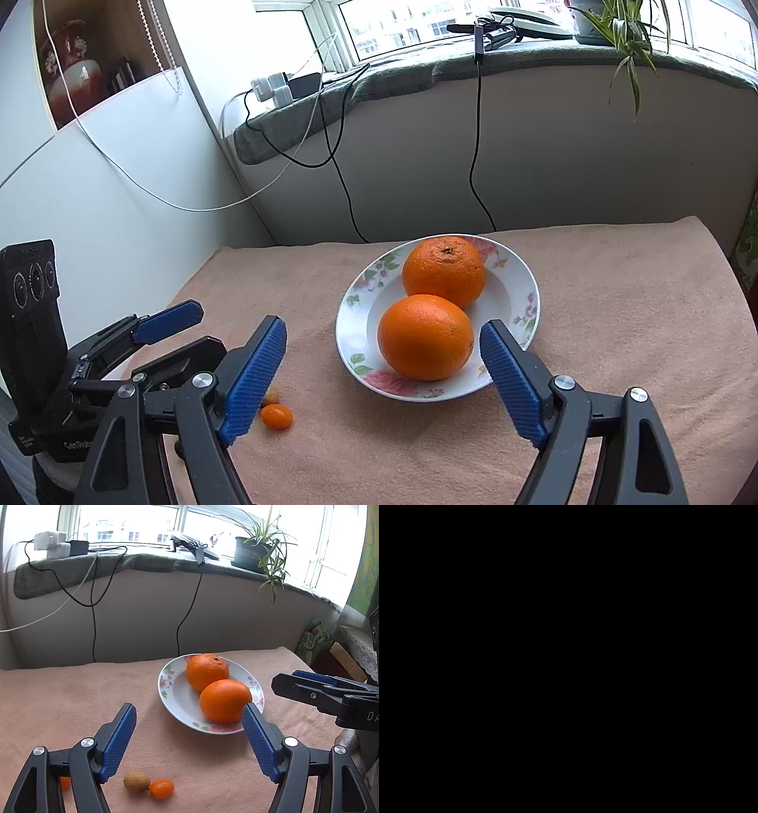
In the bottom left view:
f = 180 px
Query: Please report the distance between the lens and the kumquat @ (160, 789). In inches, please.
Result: That's 6.3 in.
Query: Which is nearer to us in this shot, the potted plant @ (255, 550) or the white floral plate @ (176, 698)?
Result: The white floral plate is the nearer one.
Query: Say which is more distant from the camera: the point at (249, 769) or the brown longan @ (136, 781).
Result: The point at (249, 769) is more distant.
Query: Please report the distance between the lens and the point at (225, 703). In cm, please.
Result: Maybe 23.5 cm.
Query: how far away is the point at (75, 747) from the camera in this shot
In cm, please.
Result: Estimated at 6.7 cm.
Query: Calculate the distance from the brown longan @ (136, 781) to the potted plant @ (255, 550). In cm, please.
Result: ~67.7 cm
